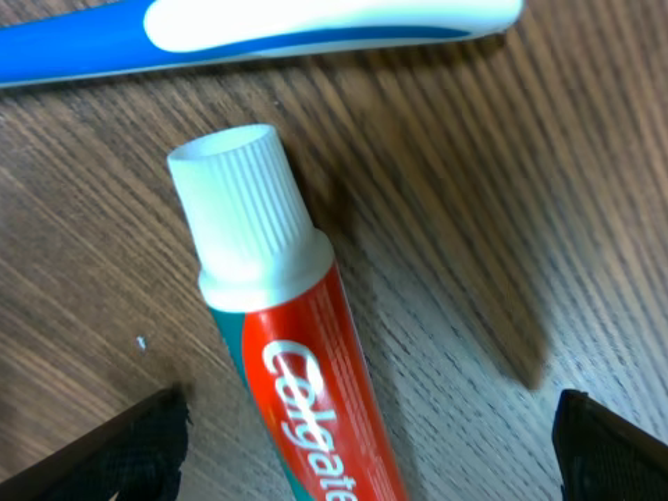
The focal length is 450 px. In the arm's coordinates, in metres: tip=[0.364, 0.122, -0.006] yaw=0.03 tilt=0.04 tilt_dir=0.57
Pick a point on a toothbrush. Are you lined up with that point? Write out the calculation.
Toothbrush: pixel (130, 35)
Going straight down, the gripper lands at: (369, 411)
Error right in the picture ≈ -0.032 m
Error up in the picture ≈ 0.071 m
Picture right, in the arm's axes = (cos(yaw), sin(yaw)) = (cos(0.03), sin(0.03)) = (1.000, 0.030)
Picture up, in the arm's axes = (-sin(yaw), cos(yaw)) = (-0.030, 1.000)
Move = error right · picture right + error up · picture up = -0.032 · (1.000, 0.030) + 0.071 · (-0.030, 1.000) = (-0.034, 0.070) m
Target = tip + move = (0.364, 0.122) + (-0.034, 0.070) = (0.330, 0.192) m
Length of the move = √((-0.034)² + 0.070²) = 0.078 m
Lined up (within 0.02 m)? 0.078 ≥ 0.02, so no
